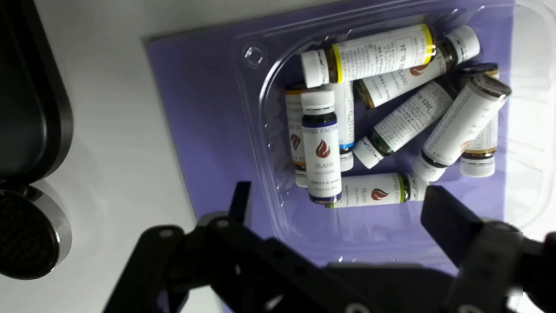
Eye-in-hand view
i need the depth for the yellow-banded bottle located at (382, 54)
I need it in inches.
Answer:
7.3 in
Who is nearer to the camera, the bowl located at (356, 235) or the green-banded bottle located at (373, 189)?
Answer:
The green-banded bottle
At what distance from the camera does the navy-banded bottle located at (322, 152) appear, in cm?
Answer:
21.2 cm
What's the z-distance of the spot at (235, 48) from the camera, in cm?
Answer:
23.9 cm
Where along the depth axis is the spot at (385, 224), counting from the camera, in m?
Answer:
0.270 m
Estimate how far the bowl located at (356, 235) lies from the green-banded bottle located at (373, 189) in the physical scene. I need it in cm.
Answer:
5.7 cm
